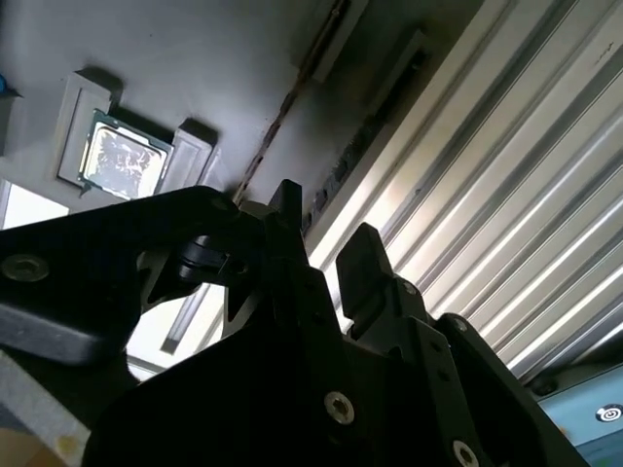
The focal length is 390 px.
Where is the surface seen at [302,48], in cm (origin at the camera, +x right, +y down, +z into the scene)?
(-0.4, -7.9, 16.4)

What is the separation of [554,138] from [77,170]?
23.6 cm

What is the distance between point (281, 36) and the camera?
16.2 cm

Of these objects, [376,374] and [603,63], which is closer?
[376,374]

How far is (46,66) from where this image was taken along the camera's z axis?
166mm

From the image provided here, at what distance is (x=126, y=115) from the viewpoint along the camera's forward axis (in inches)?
6.97

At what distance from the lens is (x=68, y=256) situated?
0.234ft

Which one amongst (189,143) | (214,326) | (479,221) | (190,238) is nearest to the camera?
(190,238)

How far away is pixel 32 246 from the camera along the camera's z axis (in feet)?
0.228

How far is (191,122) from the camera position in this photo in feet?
0.587

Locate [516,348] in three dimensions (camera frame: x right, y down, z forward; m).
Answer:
(0.144, 0.081, 0.267)

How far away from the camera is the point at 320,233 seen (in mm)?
213

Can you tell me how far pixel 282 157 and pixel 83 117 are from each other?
0.297ft

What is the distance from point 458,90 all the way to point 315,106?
0.228ft

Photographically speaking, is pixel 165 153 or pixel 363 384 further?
pixel 165 153

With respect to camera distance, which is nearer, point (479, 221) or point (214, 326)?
point (479, 221)

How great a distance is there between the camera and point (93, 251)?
0.075 m

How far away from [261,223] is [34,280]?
5.8 centimetres

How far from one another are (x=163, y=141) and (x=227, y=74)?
0.042 meters

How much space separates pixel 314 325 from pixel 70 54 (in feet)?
0.544

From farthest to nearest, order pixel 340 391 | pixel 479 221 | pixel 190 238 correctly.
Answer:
pixel 479 221, pixel 190 238, pixel 340 391

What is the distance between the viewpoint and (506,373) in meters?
0.097

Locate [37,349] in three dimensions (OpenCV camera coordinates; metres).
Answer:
(-0.044, 0.019, 0.061)
